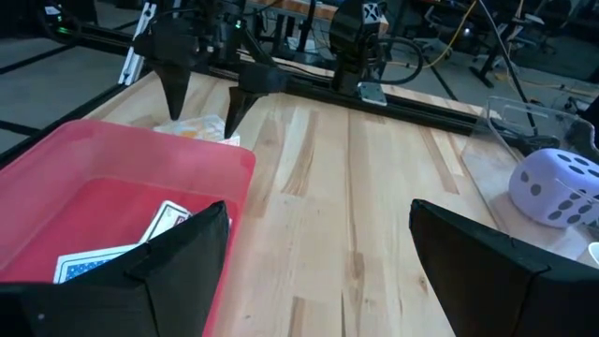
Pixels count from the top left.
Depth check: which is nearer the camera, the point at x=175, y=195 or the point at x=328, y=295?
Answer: Depth-wise, of the point at x=175, y=195 and the point at x=328, y=295, the nearer is the point at x=328, y=295.
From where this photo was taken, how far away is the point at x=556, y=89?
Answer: Along the camera's viewing axis, the point at x=556, y=89 is 153.5 in out.
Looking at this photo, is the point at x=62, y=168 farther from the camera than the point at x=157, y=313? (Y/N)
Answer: Y
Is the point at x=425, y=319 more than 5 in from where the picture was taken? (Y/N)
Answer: Y
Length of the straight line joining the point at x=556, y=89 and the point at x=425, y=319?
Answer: The 3D distance between the point at x=556, y=89 and the point at x=425, y=319 comes to 196.1 in.
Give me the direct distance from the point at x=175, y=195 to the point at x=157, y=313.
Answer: Between the point at x=175, y=195 and the point at x=157, y=313, the distance is 11.3 in.
